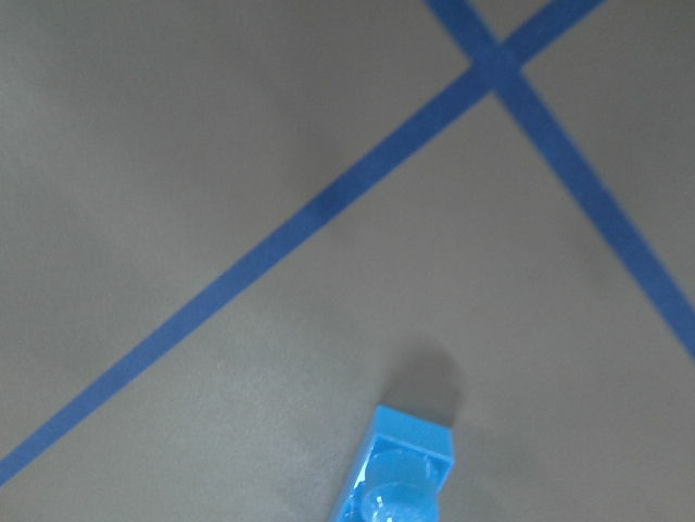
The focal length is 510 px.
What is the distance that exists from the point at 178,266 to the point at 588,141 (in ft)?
0.498

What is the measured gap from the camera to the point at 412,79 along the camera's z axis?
160 millimetres

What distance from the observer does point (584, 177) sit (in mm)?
164

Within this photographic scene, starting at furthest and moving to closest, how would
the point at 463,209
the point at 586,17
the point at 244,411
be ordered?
the point at 244,411, the point at 463,209, the point at 586,17

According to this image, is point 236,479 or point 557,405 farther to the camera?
point 236,479

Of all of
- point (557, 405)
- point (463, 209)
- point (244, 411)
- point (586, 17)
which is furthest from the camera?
point (244, 411)

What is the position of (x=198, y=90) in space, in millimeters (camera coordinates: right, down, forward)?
(-50, -58, 170)

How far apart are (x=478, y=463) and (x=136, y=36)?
20.7 centimetres

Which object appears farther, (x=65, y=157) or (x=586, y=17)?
(x=65, y=157)

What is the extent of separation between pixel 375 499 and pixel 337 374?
0.049 metres

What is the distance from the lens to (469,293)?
18.4cm

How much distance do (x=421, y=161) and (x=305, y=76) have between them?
0.047m

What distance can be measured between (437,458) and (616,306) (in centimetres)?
8.6

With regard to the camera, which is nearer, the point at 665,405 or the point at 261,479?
the point at 665,405

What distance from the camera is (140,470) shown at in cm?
23.9

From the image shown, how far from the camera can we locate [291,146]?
0.566 feet

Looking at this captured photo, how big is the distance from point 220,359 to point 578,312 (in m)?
0.140

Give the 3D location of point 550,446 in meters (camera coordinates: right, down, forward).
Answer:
(0.082, 0.074, 0.204)

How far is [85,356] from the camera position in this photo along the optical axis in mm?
218

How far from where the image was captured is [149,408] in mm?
224

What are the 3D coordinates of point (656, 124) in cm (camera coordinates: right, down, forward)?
(9.5, -4.3, 15.5)

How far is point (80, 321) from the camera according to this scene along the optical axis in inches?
8.32

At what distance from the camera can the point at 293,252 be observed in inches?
7.39
